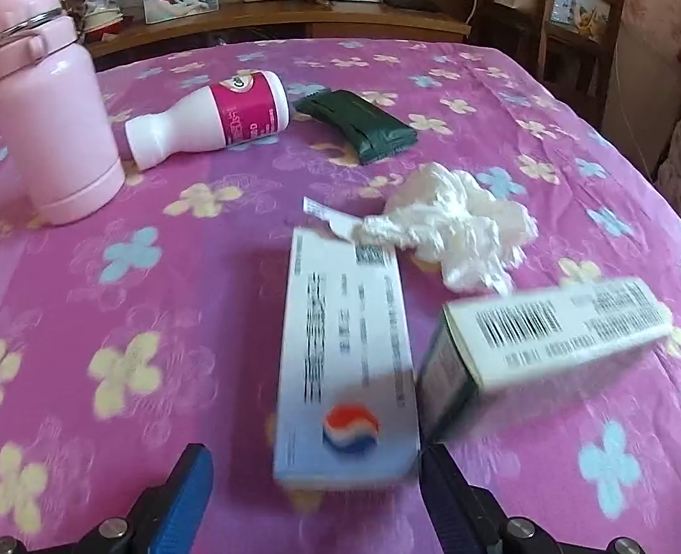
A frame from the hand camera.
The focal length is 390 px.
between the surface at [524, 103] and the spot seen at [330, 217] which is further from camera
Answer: the surface at [524, 103]
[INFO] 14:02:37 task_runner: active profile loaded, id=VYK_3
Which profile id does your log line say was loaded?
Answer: VYK_3
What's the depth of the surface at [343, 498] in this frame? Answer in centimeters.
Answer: approximately 11.6 cm
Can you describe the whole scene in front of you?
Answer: I see a table covered with a purple-pink cloth patterned with yellow and blue flowers. On it are two small boxes, a crumpled white tissue, a dark green packet, a white bottle lying on its side and a pale pink flask. Behind the table there is some wooden furniture.
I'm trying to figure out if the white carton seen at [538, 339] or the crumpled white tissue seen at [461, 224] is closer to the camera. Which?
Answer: the white carton
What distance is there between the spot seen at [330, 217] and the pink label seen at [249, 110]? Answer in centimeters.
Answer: approximately 12.1 cm
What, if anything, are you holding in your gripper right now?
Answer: Nothing is being held
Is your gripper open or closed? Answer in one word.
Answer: Open
